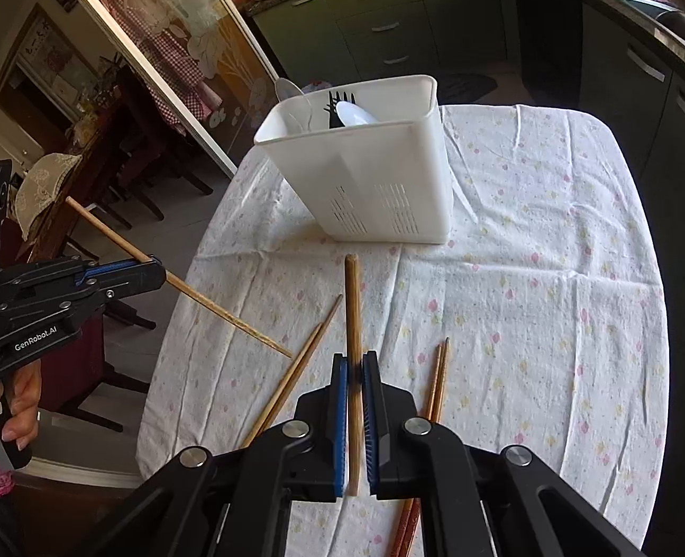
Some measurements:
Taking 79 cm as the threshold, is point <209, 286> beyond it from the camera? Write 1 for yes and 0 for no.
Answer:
0
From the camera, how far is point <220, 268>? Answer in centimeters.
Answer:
Point <220, 268> is at a depth of 42.2 cm.
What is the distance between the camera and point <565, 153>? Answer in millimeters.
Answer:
From the lens, point <565, 153> is about 308 mm away.
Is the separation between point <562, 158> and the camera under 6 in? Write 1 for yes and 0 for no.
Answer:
0
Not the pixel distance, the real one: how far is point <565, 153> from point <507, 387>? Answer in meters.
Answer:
The vector from point <565, 153> to point <507, 387> has a length of 0.288 m.
